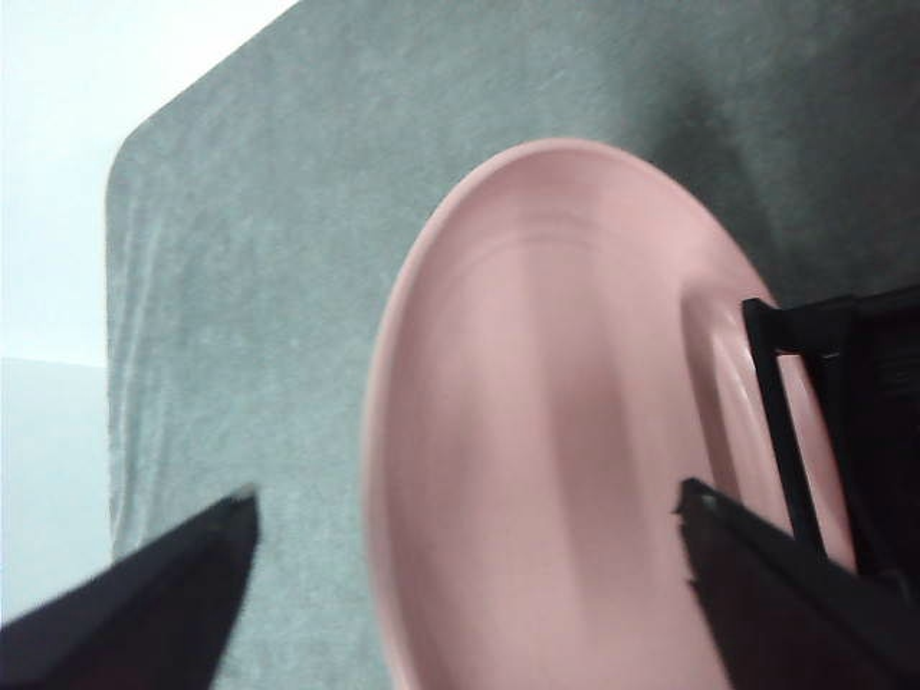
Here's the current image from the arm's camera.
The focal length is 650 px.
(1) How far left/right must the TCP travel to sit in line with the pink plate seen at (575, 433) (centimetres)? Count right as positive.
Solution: 3.1
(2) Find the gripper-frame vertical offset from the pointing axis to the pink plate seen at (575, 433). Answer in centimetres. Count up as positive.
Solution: -2.3
